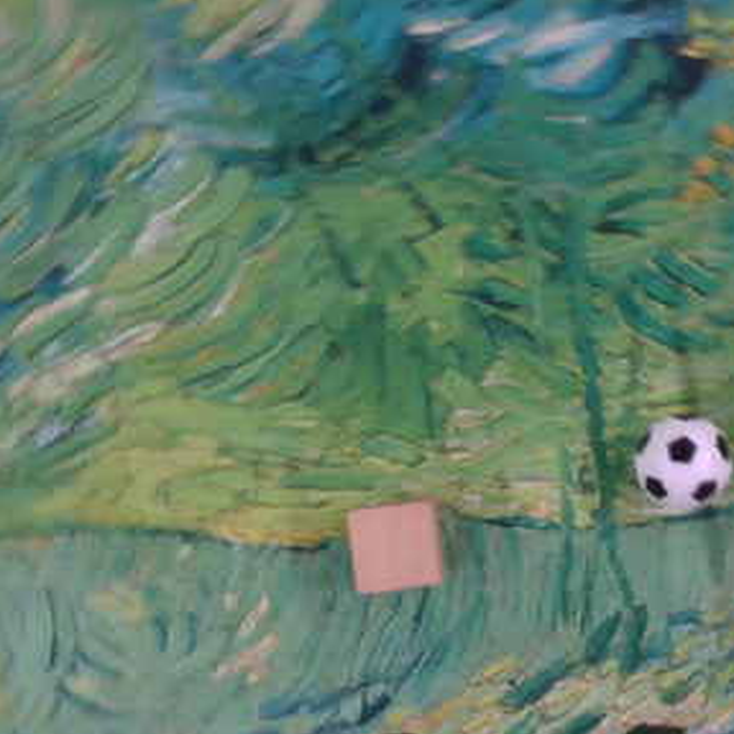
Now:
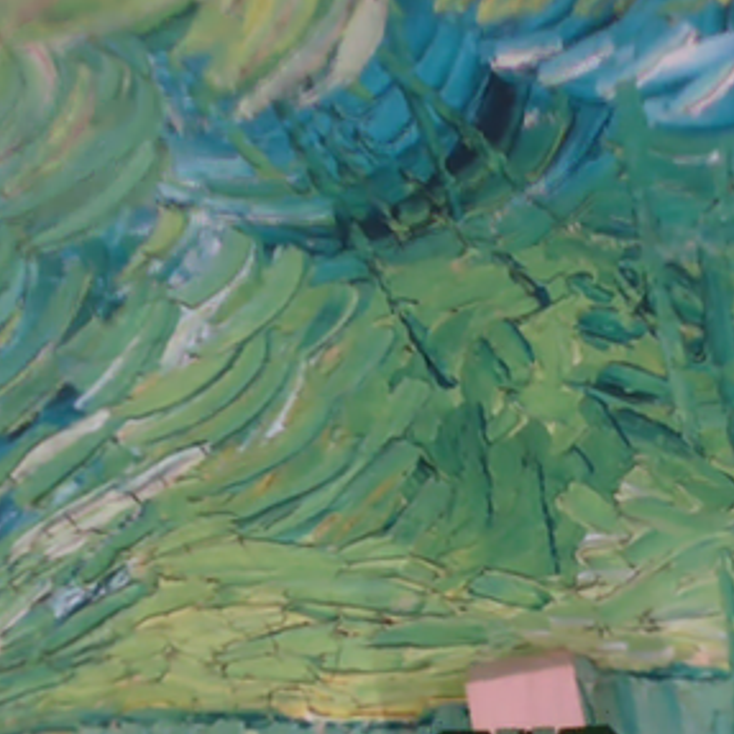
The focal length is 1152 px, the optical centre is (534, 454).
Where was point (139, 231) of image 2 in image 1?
[122, 146]
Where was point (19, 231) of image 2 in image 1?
[30, 140]
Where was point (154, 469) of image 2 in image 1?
[122, 336]
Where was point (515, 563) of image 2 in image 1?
[399, 429]
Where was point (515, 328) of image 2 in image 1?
[411, 245]
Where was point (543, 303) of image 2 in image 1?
[436, 226]
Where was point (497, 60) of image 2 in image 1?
[414, 27]
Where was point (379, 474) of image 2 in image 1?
[297, 353]
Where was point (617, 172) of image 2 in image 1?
[503, 125]
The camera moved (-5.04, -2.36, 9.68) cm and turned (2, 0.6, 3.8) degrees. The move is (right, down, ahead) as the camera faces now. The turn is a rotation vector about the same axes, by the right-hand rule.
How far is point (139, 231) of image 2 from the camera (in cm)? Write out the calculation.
Same point in image 1: (122, 146)
Lens distortion: small
Without the rotation = (122, 146) rotated by (-2, -0.6, -3.8) degrees = (94, 216)
Disparity in x = 94 − 139 = -45 px
Pixels from centre = 94 − 534 = -440 px
Depth = (focal length × move right − pixels from centre × move ahead) / disparity = (1152 × (-5.04) − (-440) × 9.68) / (-45) = (-5806.08 − (-4259.2)) / (-45) = -1546.88 / (-45) = 34.4 cm
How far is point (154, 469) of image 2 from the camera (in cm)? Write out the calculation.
Same point in image 1: (122, 336)
Lens distortion: small
Without the rotation = (122, 336) rotated by (-2, -0.6, -3.8) degrees = (104, 404)
Disparity in y = 404 − 469 = -65 px
Pixels from centre = 404 − 454 = -50 px
Depth = (focal length × move down − pixels from centre × move ahead) / disparity = (1152 × (-2.36) − (-50) × 9.68) / (-65) = (-2718.72 − (-484)) / (-65) = -2234.72 / (-65) = 34.4 cm
